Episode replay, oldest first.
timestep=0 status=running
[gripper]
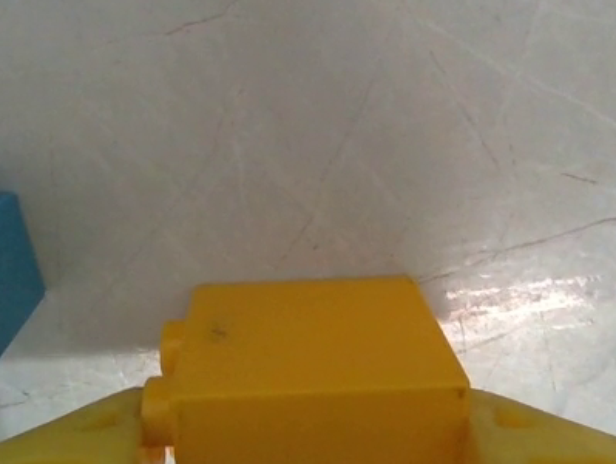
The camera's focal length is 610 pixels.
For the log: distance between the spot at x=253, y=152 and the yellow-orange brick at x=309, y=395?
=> The distance is about 4.0 cm.
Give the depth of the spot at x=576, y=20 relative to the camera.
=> The camera is 9.4 cm from the spot at x=576, y=20.
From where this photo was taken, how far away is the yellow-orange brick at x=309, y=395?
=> I'd say 7.8 cm.
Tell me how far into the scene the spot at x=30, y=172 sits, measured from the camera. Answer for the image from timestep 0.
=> Roughly 9.6 cm from the viewpoint.
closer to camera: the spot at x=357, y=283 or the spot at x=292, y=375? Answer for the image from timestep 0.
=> The spot at x=292, y=375 is nearer.
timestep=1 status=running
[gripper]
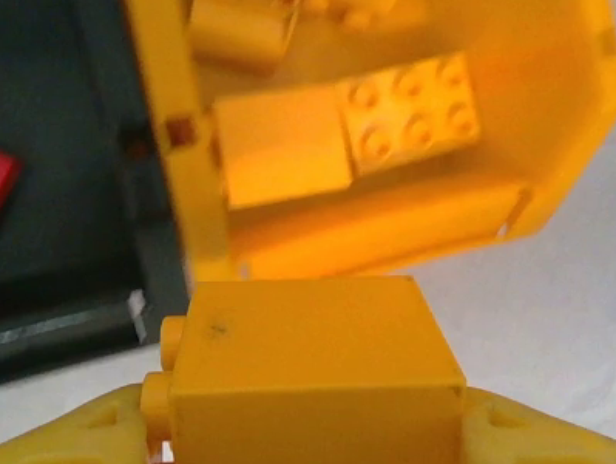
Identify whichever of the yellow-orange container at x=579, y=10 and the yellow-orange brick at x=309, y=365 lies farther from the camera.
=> That's the yellow-orange container.
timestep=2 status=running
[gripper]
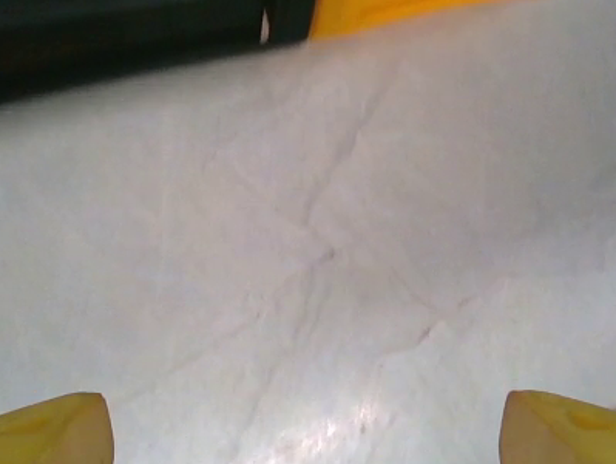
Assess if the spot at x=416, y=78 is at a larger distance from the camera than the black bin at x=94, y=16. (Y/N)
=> Y
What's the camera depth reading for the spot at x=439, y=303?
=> 25.2 cm, roughly.
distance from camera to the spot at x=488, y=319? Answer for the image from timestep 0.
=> About 11.3 cm from the camera.
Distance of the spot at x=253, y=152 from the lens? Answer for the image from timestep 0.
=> Its depth is about 9.8 cm.
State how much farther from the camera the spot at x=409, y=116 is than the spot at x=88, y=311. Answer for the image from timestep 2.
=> It's 4.6 cm farther away.
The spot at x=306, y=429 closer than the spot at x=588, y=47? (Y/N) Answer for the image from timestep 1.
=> Y
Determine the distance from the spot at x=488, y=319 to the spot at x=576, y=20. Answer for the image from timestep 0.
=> Estimated: 5.3 cm.
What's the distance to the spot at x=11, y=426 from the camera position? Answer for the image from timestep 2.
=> Depth: 7.9 cm.
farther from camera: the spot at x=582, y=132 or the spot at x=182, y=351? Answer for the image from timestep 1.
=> Farther: the spot at x=582, y=132
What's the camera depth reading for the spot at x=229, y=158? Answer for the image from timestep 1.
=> Approximately 17.4 cm.
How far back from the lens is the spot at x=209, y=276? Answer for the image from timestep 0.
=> About 10.5 cm from the camera.
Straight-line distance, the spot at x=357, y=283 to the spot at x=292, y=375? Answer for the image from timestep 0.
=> Straight line: 2.9 cm.
